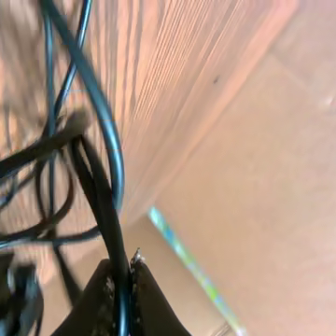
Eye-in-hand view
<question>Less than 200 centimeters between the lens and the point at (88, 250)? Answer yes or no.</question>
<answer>yes</answer>
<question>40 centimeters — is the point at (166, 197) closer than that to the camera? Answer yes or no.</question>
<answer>no</answer>
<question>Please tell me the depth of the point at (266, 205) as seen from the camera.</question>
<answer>62.8 centimeters</answer>
